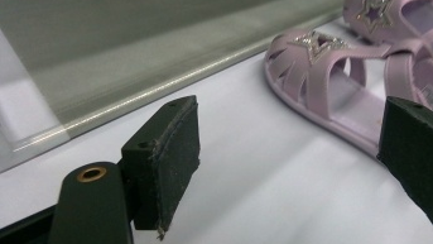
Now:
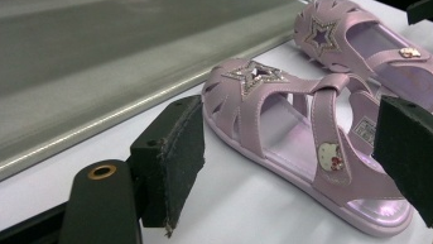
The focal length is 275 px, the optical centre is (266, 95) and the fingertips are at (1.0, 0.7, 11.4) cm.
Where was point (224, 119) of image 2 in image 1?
[291, 83]
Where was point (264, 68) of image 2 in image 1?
[328, 37]
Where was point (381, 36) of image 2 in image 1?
out of view
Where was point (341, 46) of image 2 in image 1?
[395, 22]
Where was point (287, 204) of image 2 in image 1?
[351, 164]
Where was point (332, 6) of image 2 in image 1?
out of view
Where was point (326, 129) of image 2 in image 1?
[400, 90]
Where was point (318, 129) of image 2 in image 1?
[392, 90]
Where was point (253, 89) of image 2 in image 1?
[320, 55]
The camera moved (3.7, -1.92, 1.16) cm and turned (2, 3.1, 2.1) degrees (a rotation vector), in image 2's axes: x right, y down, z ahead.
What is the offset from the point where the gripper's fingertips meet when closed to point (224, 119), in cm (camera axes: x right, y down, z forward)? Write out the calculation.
Same point in image 1: (291, 83)
Lens distortion: small
With the camera's turn undone = (291, 83) rotated by (-2, -3.1, -2.1) degrees = (276, 92)
Shift in x = 276 − 224 = 52 px
Pixels from centre = 276 − 266 = 10 px
Depth = (focal length × move right − pixels from centre × move ahead) / shift = (275 × 3.7 − 10 × 1.16) / 52 = (1017.5 − 11.6) / 52 = 1005.9 / 52 = 19.3 cm
Right of the camera = (x − centre x) × depth / focal length = (224 − 266) × 19.3 / 275 = -2.9 cm
Down from the camera = (y − centre y) × depth / focal length = (119 − 95) × 19.3 / 275 = 1.7 cm
From the fingertips = (right, down, depth) − fingertips = (-2.9, 1.7, 19.3) − (1.0, 0.7, 11.4) = (-3.9, 1.0, 7.9) cm
If I closed now, would that point be between the fingertips? no
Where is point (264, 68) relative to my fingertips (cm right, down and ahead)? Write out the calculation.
Same point in image 1: (328, 37)
Lens distortion: small
With the camera's turn undone = (328, 37) rotated by (-2, -3.1, -2.1) degrees = (310, 46)
Shift in x = 310 − 264 = 46 px
Pixels from centre = 310 − 266 = 44 px
Depth = (focal length × move right − pixels from centre × move ahead) / shift = (275 × 3.7 − 44 × 1.16) / 46 = (1017.5 − 51.04) / 46 = 966.46 / 46 = 21.0 cm
Right of the camera = (x − centre x) × depth / focal length = (264 − 266) × 21.0 / 275 = -0.2 cm
Down from the camera = (y − centre y) × depth / focal length = (68 − 95) × 21.0 / 275 = -2.1 cm
From the fingertips = (right, down, depth) − fingertips = (-0.2, -2.1, 21.0) − (1.0, 0.7, 11.4) = (-1.2, -2.8, 9.6) cm
If I closed now, would that point be between the fingertips? no
